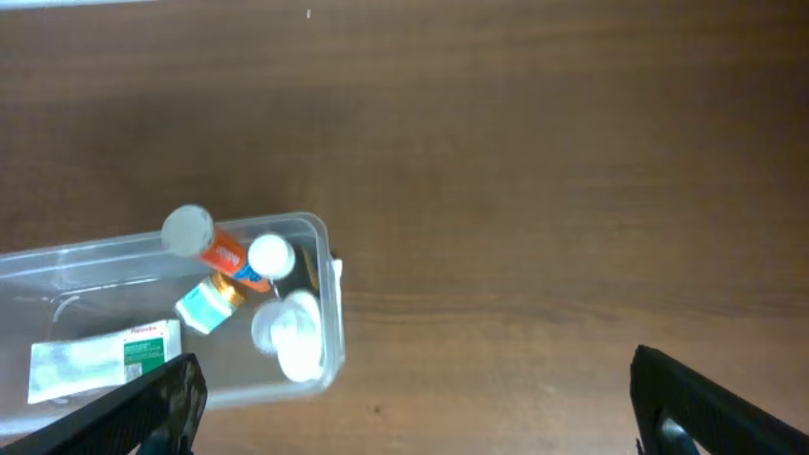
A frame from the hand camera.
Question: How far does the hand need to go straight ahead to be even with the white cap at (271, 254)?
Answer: 0.182 meters

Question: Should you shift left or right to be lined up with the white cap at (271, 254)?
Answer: Left

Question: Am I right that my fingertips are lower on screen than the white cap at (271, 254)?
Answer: Yes

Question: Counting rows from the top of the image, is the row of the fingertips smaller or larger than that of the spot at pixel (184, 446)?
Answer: Smaller

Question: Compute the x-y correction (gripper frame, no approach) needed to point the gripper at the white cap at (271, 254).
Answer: 0.092 meters left and 0.067 meters down

